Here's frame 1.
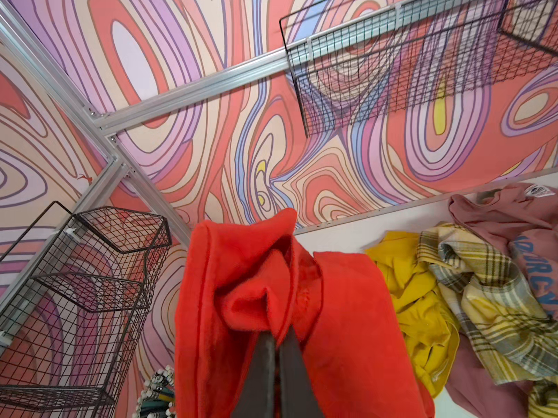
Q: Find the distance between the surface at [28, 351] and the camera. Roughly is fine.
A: That's 33 centimetres.
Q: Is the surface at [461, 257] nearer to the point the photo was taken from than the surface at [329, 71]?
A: yes
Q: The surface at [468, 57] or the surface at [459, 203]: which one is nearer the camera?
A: It looks like the surface at [468, 57] is nearer.
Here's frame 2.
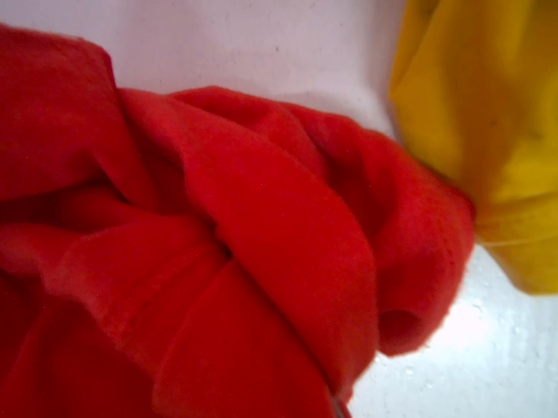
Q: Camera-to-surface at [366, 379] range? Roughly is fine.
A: Close to 11 centimetres.
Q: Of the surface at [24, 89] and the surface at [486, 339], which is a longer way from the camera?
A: Probably the surface at [486, 339].
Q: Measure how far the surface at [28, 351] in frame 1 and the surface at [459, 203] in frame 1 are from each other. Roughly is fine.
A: They're about 84 centimetres apart.
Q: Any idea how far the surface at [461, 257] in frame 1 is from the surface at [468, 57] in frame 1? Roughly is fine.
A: Around 38 centimetres, point to point.
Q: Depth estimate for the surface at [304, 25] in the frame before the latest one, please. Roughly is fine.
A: Somewhere near 43 centimetres.
